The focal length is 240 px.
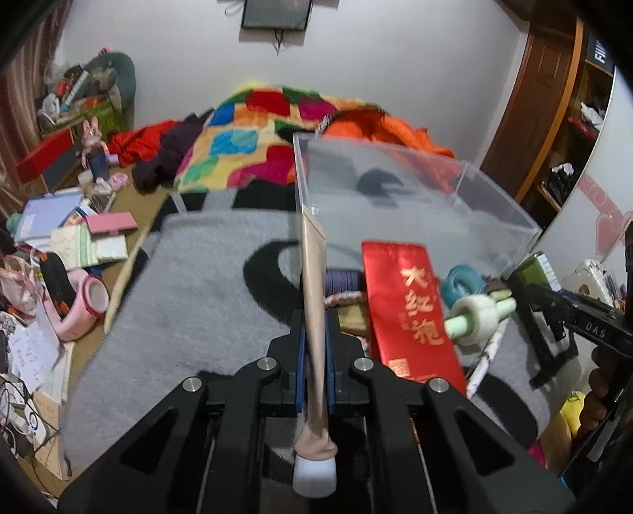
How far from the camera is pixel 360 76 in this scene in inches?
52.73

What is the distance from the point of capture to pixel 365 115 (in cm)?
50.5

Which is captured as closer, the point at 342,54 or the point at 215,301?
the point at 215,301

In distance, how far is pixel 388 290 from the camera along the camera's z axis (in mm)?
140

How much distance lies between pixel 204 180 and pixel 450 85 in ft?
6.670

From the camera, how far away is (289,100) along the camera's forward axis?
712 mm

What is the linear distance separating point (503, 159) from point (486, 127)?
1.247 feet

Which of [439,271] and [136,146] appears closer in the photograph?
[439,271]

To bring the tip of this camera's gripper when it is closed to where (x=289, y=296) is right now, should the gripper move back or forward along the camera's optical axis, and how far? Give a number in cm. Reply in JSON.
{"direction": "forward", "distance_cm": 4.6}

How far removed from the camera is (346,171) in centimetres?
28.6

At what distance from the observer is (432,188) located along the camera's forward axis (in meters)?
0.313

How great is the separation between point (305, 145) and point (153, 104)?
1710 mm

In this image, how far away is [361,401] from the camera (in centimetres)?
6.3

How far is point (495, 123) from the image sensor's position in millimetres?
1617

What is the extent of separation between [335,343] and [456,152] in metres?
2.501

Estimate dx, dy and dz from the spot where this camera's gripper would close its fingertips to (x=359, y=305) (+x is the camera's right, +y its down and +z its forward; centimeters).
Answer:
(2.9, -0.2, 2.9)

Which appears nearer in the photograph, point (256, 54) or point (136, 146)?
point (136, 146)

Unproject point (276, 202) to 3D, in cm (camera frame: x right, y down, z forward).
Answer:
(-4.6, -6.1, 26.9)

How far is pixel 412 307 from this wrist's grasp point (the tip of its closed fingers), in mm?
59

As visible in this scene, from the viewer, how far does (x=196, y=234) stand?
0.686 ft

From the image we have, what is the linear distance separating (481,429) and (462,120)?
240.3 centimetres

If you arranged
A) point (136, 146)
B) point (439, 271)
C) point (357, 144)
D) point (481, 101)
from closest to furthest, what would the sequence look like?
point (439, 271) < point (357, 144) < point (136, 146) < point (481, 101)

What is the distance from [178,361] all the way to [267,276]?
0.305ft

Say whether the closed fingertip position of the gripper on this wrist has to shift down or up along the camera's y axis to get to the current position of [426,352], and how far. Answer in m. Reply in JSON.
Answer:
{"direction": "down", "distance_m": 0.019}

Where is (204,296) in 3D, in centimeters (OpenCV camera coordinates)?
(-8.2, 3.0, 16.3)

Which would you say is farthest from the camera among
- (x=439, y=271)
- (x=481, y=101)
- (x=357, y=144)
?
(x=481, y=101)

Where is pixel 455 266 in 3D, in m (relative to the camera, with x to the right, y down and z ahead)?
(0.127, 0.010, 0.196)
